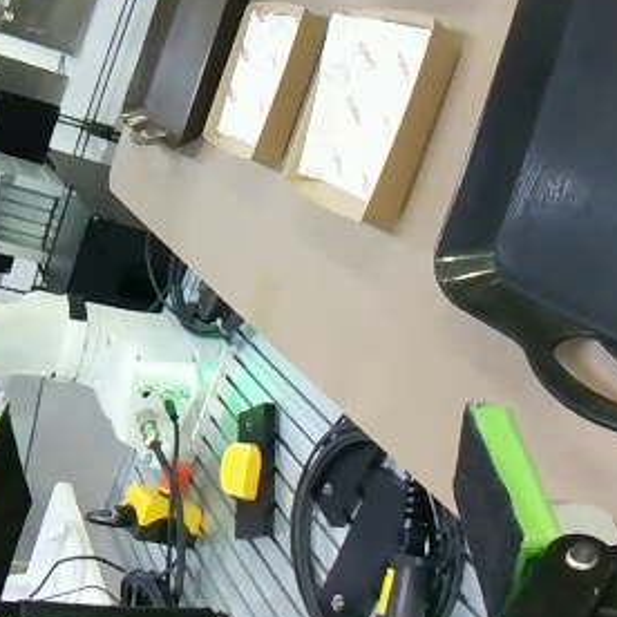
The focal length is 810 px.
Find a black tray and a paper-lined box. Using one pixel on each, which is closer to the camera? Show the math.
Black tray: at (177, 54), depth ≈ 104.7 cm
Paper-lined box: at (267, 81), depth ≈ 74.0 cm
Compare the depths: 74.0 < 104.7
Closer to the camera: paper-lined box
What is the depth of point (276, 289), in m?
0.67
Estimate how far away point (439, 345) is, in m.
0.47
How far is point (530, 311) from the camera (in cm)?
39.5
